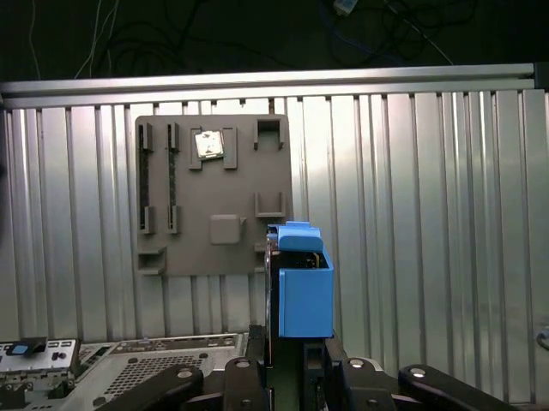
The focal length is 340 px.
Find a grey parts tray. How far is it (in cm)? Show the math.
Pixel: (210, 194)
Endpoints: (213, 116), (215, 274)
Apparent size = √((215 − 213)² + (274 − 116)²) = 158 px
Physical size ≈ 21.6 cm
Depth = focal length × physical size / apparent size = 340 × 21.6 / 158 = 46.5 cm
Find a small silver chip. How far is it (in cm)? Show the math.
Pixel: (208, 140)
Endpoints: (208, 130), (210, 157)
Apparent size = √((210 − 208)² + (157 − 130)²) = 27 px
Physical size ≈ 3.6 cm
Depth = focal length × physical size / apparent size = 340 × 3.6 / 27 = 45.3 cm
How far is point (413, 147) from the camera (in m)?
0.479
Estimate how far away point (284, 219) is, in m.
0.464
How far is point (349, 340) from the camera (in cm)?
47.6
